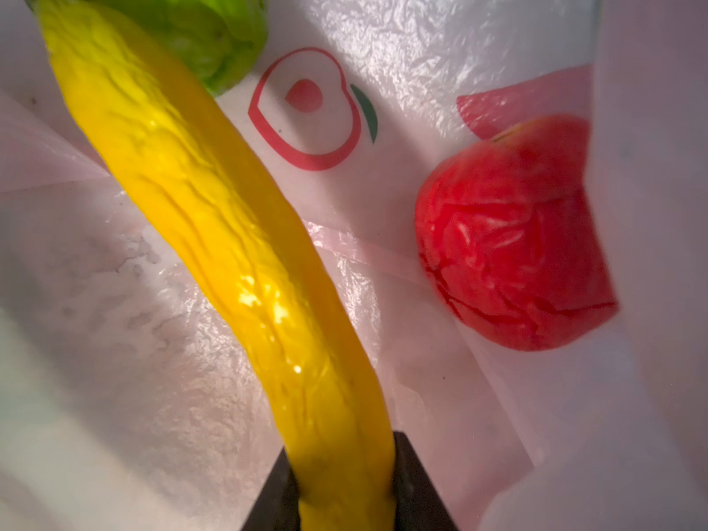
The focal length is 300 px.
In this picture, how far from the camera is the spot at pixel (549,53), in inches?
about 5.4 in
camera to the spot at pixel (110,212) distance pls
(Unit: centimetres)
about 13.4 cm
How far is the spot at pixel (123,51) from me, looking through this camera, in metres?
about 0.061 m
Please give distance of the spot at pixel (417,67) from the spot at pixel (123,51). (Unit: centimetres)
about 11.2 cm
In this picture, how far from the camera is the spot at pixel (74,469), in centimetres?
about 14.7 cm
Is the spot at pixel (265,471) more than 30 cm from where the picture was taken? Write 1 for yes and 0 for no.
0
